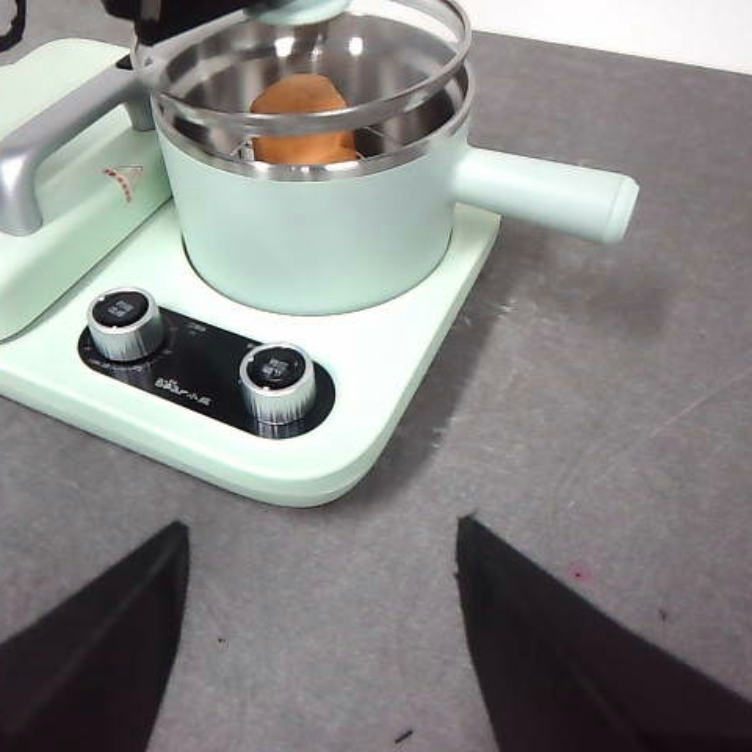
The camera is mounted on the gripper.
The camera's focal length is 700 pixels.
**Question:** how do i move the hand so it points straight at the pot @ (314, 220), left/right and up/down
**Answer:** 0.2 centimeters to the left, 2.2 centimeters up

**Question:** How far past the fingertips, in the pointing direction, is the pot @ (314, 220)?
**Answer:** approx. 21.4 centimeters

